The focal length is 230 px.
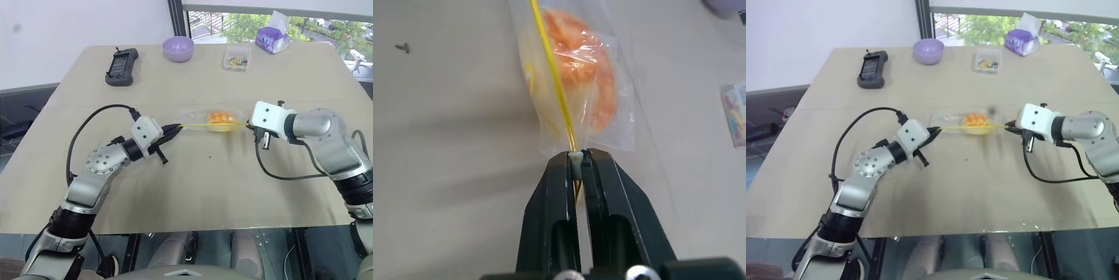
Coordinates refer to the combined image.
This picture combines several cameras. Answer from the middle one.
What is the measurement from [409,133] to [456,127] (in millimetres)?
27

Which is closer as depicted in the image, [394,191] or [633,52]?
[394,191]

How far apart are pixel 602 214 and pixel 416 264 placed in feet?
0.376

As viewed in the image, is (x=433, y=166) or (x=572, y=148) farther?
(x=433, y=166)

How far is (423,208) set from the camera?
130 millimetres

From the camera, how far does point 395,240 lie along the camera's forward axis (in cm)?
12.0

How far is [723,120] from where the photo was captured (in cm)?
34.0

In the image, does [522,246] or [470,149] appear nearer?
[522,246]

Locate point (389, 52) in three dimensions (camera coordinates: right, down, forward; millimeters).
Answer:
(-104, -54, 142)

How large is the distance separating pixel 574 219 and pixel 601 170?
19 mm

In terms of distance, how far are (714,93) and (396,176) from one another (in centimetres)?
40.7

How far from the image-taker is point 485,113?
0.530 feet

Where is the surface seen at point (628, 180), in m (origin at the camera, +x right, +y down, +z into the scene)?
(0.022, 0.013, 0.072)

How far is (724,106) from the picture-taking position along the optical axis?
351mm

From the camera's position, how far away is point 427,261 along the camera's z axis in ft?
0.408

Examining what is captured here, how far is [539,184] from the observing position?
0.244ft

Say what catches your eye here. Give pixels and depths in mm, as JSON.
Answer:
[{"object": "small white zip slider", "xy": [575, 158], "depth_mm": 91}]

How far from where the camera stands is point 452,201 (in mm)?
138
